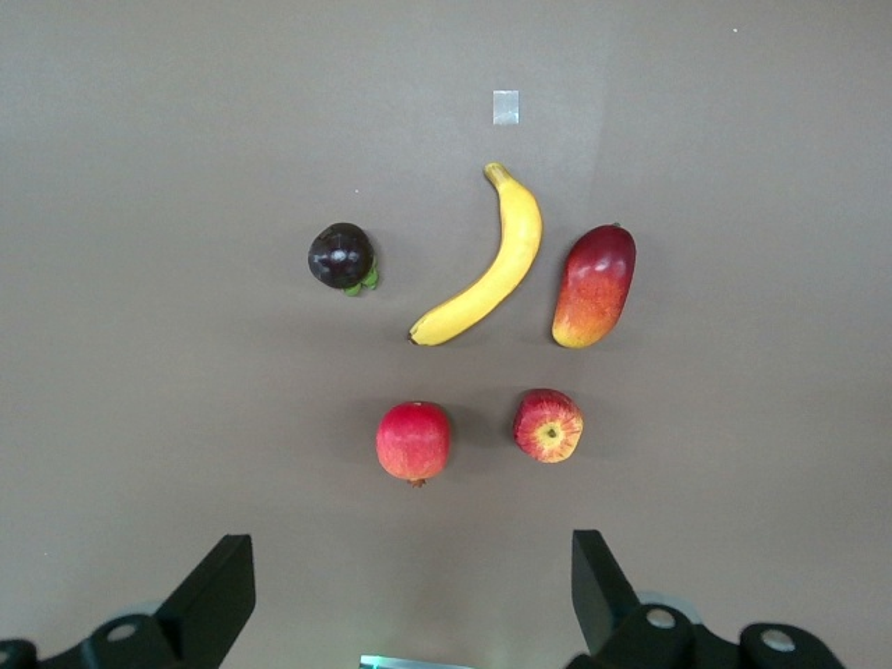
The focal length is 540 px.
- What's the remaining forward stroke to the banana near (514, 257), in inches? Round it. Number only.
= 14
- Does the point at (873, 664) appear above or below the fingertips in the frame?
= below
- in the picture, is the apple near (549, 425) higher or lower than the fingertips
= higher
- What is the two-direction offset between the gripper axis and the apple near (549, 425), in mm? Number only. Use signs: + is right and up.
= [+105, -50]
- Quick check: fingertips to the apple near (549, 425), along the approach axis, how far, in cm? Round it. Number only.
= 35
